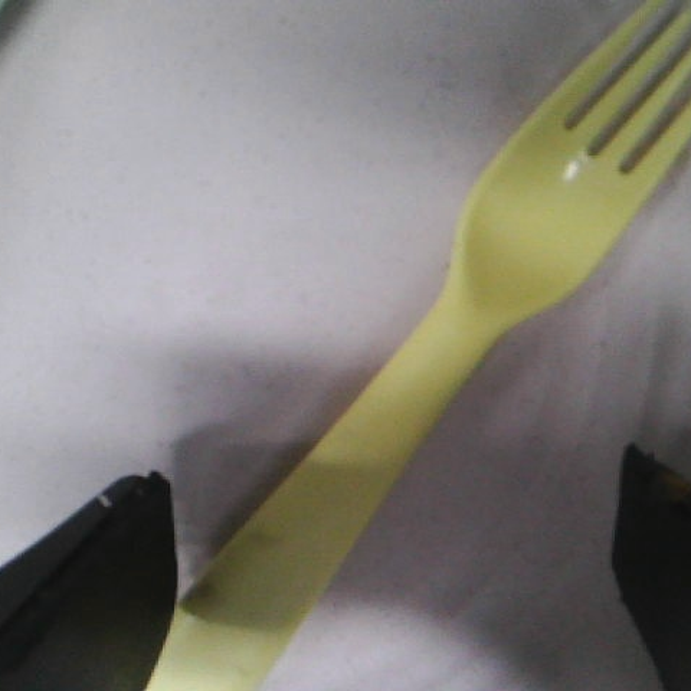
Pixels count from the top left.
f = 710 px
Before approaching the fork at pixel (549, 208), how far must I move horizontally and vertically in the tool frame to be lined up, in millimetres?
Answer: Right 26mm, then up 48mm
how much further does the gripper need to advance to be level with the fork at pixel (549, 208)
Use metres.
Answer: 0.02m
